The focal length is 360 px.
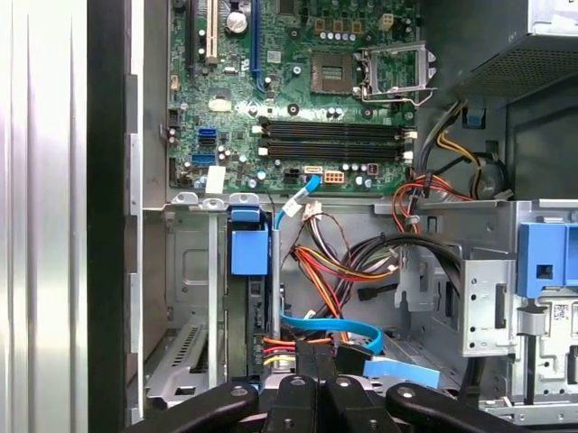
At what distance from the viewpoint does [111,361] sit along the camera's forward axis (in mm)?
189

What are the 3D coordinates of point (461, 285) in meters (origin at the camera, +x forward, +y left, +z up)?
(0.223, -0.108, -0.040)

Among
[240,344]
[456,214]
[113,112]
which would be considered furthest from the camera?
[456,214]

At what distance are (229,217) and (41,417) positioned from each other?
0.321 meters

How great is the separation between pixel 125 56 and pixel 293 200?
16.4cm

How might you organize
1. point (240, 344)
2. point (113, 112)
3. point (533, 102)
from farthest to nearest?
point (533, 102)
point (240, 344)
point (113, 112)

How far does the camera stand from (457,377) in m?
0.281

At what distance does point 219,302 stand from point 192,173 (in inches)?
6.48

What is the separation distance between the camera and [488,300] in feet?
0.726

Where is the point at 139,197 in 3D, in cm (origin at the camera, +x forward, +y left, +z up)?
(19.5, 8.2, 1.3)

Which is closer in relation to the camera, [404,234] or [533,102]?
[404,234]

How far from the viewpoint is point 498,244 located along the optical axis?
239 millimetres

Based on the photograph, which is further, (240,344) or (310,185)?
(310,185)

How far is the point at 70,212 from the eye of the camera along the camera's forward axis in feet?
1.154

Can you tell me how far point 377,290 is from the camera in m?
0.376

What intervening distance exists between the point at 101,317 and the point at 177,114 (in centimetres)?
21.3

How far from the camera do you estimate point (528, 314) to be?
22.0 cm

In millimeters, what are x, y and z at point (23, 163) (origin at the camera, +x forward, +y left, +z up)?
(346, 261, 56)

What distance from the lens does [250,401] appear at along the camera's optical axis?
0.327 feet

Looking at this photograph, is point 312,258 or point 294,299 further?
point 294,299

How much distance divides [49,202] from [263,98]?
23.5cm

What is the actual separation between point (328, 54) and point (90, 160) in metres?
0.257

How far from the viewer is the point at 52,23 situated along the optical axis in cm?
34.5
